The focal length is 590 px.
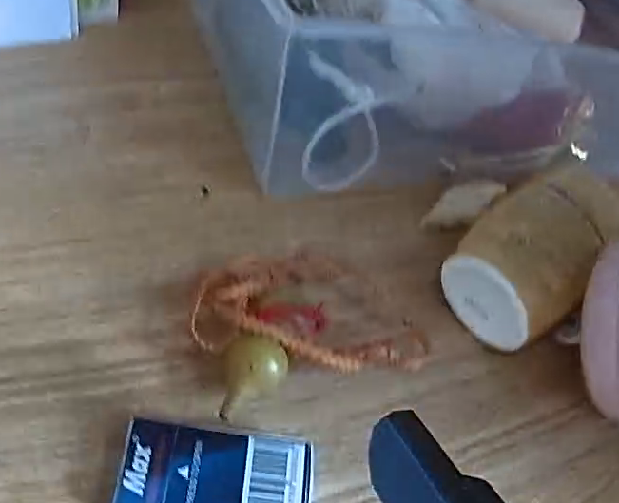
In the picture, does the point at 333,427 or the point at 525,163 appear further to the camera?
the point at 525,163

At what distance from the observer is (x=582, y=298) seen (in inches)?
7.64

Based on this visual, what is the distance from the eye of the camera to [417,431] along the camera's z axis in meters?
0.104

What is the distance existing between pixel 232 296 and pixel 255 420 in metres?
0.034

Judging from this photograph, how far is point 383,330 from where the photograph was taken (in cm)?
18.3

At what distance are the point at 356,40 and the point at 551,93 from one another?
9.5 cm

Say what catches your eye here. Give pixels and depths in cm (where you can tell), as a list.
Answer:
- clear bin [456,43]
- desk [9,261]: 16.4 cm
- beaded cord [295,309]
- blue card [214,481]: 13.1 cm

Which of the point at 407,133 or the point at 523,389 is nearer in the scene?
the point at 523,389

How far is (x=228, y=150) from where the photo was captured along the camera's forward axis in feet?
0.721

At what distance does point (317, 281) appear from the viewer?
189mm

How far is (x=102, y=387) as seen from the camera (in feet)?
0.482

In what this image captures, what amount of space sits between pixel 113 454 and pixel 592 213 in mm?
189

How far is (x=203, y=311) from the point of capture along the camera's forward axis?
170mm

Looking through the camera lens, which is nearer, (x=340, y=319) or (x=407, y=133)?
(x=340, y=319)

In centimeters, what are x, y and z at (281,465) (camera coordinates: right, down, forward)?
(-0.5, 5.2, 13.8)

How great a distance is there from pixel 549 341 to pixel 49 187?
185mm

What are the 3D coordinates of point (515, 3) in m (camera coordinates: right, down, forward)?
(0.114, -0.125, 0.273)

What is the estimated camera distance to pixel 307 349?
0.506 feet
